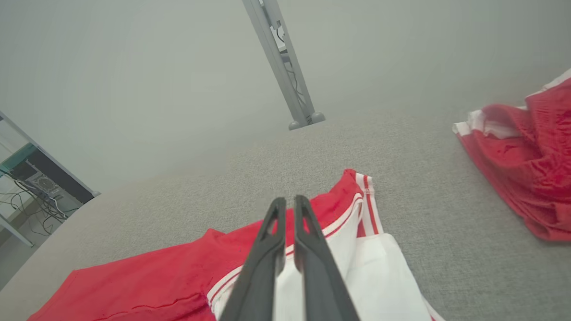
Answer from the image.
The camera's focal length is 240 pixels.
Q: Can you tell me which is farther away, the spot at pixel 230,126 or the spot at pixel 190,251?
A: The spot at pixel 230,126
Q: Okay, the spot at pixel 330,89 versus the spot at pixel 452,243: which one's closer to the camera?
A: The spot at pixel 452,243
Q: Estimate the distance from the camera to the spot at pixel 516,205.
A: Approximately 174 millimeters
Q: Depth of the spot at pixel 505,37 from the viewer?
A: Approximately 586 millimeters
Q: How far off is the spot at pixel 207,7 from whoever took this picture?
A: Approximately 621 millimeters
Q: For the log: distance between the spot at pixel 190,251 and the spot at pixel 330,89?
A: Approximately 612 millimeters
